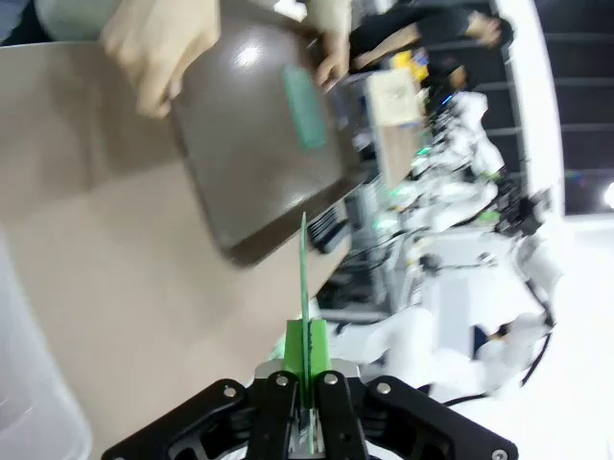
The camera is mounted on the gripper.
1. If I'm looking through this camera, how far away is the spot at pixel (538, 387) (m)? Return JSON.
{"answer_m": 2.230}
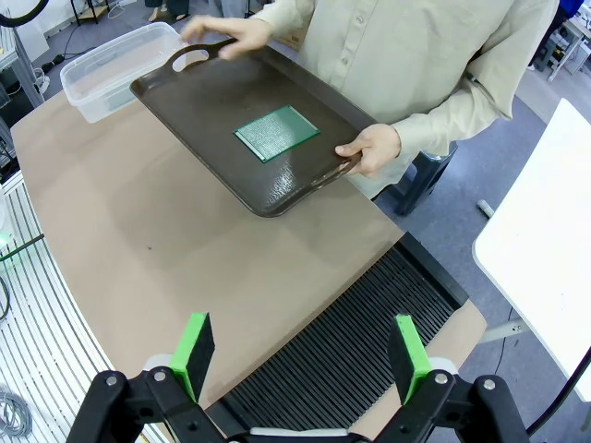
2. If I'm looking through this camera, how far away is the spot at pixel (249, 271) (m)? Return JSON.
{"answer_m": 0.598}
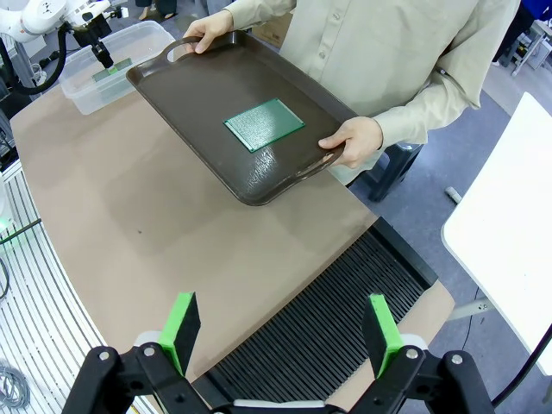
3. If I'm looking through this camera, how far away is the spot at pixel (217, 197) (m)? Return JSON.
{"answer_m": 0.645}
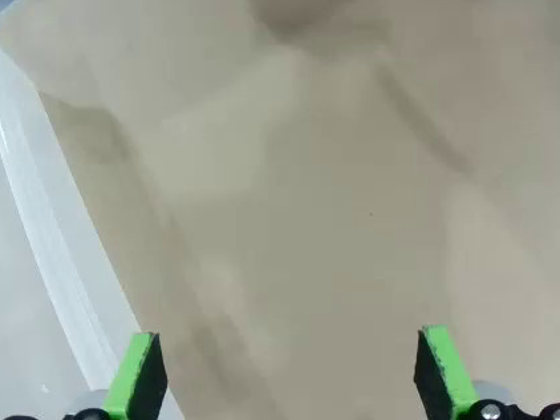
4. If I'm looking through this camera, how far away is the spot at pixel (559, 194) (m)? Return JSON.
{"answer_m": 0.247}
